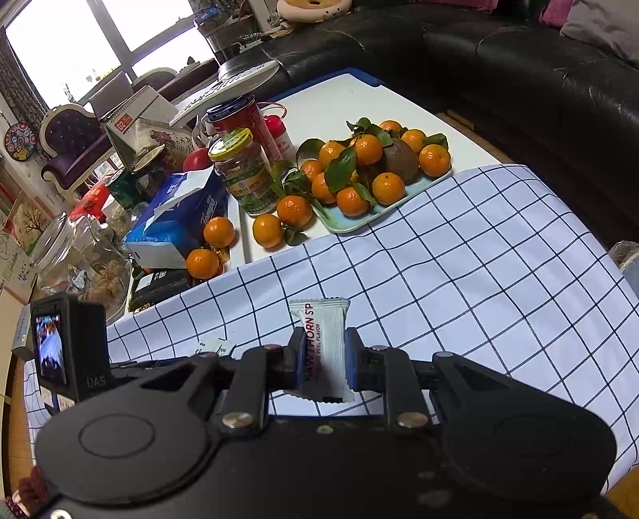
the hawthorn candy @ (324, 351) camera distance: 4.8 inches
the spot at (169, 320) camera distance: 13.0 inches
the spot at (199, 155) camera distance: 18.5 inches
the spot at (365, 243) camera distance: 13.1 inches
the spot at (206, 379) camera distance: 2.9 inches
